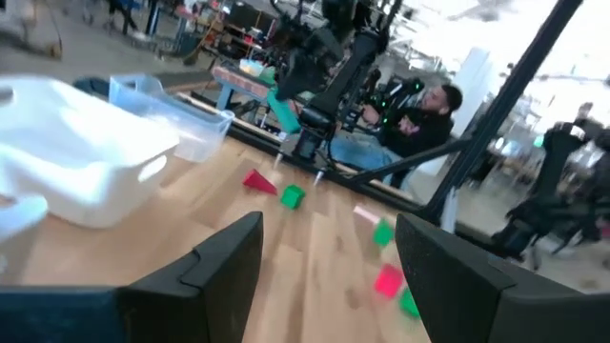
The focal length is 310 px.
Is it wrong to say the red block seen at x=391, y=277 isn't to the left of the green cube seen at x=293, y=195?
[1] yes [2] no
[2]
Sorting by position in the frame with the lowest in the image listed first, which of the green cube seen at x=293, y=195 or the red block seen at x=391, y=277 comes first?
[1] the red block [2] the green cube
[1]
